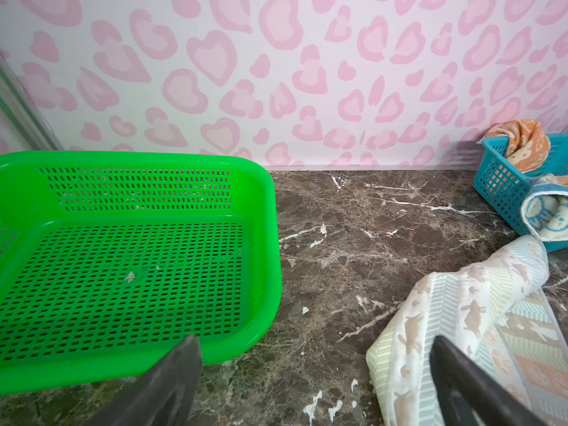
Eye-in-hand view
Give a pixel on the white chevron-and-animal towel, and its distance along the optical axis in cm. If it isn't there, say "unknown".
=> 460,312, 29.1 cm
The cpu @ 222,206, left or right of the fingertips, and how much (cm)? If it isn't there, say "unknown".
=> unknown
